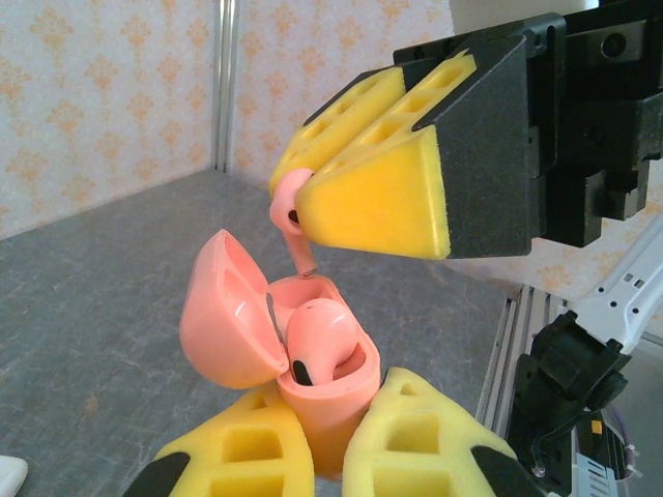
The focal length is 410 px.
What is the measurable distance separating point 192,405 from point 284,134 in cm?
62.2

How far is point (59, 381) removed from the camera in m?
0.430

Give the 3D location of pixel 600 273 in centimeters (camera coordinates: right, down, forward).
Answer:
(47.8, 4.3, 70.5)

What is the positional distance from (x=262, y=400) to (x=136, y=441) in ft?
1.280

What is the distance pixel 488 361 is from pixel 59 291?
1.961ft

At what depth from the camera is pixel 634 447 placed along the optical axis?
1.634 ft

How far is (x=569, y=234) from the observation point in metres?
0.129

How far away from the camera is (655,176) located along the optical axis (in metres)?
0.615

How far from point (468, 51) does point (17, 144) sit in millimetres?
695

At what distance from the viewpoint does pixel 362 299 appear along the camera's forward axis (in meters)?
0.644

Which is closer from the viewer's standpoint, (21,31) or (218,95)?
(21,31)

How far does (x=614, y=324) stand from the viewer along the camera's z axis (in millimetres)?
395

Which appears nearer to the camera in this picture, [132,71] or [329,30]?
[132,71]

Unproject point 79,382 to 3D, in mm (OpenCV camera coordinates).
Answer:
(-266, 143, 434)

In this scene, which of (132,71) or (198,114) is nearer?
(132,71)

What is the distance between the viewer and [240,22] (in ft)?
2.721

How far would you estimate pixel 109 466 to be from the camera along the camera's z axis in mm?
369

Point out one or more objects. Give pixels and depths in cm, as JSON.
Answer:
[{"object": "salmon-pink charging case", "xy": [323, 407], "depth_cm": 7.3}]
